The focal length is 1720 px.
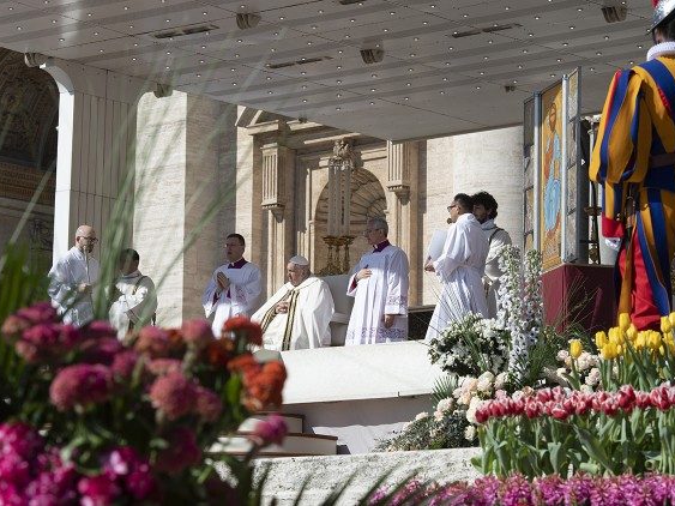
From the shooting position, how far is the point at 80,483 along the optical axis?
299cm

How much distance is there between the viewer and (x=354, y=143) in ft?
93.6

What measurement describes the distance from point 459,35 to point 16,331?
47.3 ft

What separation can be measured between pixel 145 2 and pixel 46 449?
13507 millimetres

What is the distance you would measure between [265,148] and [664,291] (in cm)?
2087

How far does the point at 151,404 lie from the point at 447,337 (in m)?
7.08

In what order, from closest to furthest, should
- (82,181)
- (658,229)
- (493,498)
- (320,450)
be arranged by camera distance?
(493,498) < (658,229) < (320,450) < (82,181)

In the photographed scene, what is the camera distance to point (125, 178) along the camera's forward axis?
3.29 m

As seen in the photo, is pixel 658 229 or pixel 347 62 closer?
pixel 658 229

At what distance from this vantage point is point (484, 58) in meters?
18.2

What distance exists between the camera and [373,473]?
7.70m

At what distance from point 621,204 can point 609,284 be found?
2612 mm

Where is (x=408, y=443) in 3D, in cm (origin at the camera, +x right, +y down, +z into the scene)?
(41, 111, 1007)

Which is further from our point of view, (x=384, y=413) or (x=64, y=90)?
(x=64, y=90)

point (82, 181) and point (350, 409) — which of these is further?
point (82, 181)

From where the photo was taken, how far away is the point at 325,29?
56.1 feet

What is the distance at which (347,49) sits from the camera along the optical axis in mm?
17892

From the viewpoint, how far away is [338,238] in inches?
968

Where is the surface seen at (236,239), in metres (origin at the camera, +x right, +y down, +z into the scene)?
(-1.00, -0.14, 17.12)

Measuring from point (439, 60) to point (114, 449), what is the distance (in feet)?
50.8

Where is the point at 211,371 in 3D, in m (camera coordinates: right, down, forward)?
(-0.24, 0.23, 3.30)

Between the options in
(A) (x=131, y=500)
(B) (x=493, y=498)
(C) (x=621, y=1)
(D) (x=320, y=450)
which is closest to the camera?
(A) (x=131, y=500)

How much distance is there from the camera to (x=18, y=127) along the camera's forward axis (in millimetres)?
32145
